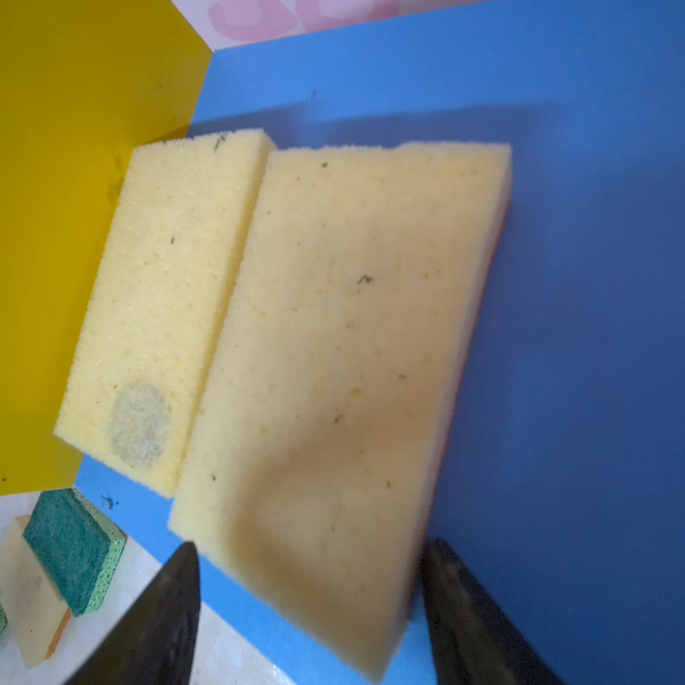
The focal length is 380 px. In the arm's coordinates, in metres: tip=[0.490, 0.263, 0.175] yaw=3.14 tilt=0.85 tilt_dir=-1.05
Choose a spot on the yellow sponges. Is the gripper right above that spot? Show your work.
Yellow sponges: at (329, 355)
Going straight down, the gripper lands at: (305, 563)
Error right in the image ≈ 0.010 m
Error up in the image ≈ 0.046 m
Image right, in the arm's axes = (cos(yaw), sin(yaw)) = (cos(3.14), sin(3.14)) = (-1.000, 0.002)
Image up, in the arm's axes = (-sin(yaw), cos(yaw)) = (-0.002, -1.000)
Move = error right × image right + error up × image up = 0.010 × (-1.000, 0.002) + 0.046 × (-0.002, -1.000) = (-0.010, -0.046) m
Target = tip + move = (0.490, 0.263) + (-0.010, -0.046) = (0.480, 0.217) m
Distance to move = √((-0.010)² + (-0.046)²) = 0.047 m
Lined up (within 0.02 m)? 0.047 ≥ 0.02, so no
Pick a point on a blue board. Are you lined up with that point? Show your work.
Blue board: at (655, 297)
Going straight down, the gripper lands at: (305, 563)
Error right in the image ≈ 0.080 m
Error up in the image ≈ 0.056 m
Image right, in the arm's axes = (cos(yaw), sin(yaw)) = (cos(3.14), sin(3.14)) = (-1.000, 0.002)
Image up, in the arm's axes = (-sin(yaw), cos(yaw)) = (-0.002, -1.000)
Move = error right × image right + error up × image up = 0.080 × (-1.000, 0.002) + 0.056 × (-0.002, -1.000) = (-0.080, -0.056) m
Target = tip + move = (0.490, 0.263) + (-0.080, -0.056) = (0.410, 0.207) m
Distance to move = √((-0.080)² + (-0.056)²) = 0.098 m
Lined up (within 0.02 m)? 0.098 ≥ 0.02, so no
